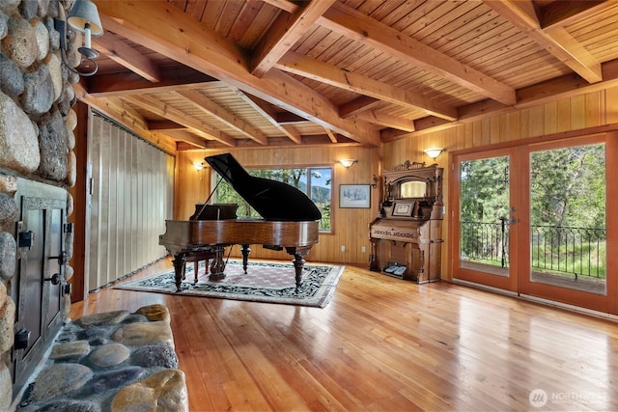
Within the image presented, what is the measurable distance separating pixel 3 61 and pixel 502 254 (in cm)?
487

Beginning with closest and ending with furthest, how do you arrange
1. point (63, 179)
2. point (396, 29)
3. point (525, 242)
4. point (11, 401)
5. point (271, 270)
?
point (11, 401) → point (63, 179) → point (396, 29) → point (525, 242) → point (271, 270)

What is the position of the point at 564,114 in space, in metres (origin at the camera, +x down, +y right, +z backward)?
(-1.06, 2.94, -3.40)

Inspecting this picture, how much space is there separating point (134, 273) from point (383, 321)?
13.2 ft

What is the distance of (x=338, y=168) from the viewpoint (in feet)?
19.7

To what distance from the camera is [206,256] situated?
4.04 meters

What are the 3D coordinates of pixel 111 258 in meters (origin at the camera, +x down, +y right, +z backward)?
(0.74, -2.79, -4.18)

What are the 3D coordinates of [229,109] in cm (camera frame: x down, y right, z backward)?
(-150, -124, -459)

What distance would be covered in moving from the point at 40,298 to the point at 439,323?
2961mm

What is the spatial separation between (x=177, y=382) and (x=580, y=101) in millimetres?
4530

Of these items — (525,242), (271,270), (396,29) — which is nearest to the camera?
(396,29)

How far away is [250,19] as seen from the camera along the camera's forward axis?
7.70 feet

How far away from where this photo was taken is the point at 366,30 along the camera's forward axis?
2.27 metres

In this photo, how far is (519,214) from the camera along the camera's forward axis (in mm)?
3814

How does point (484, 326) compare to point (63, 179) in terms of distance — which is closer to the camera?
point (63, 179)

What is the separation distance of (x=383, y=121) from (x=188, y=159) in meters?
4.40

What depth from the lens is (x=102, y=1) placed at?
1897 mm

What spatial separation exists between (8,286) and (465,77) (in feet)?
12.1

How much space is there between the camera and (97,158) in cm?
380

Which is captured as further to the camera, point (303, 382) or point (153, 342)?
point (303, 382)

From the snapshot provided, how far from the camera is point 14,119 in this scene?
96cm

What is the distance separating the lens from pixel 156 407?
108 cm

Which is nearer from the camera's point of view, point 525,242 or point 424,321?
point 424,321
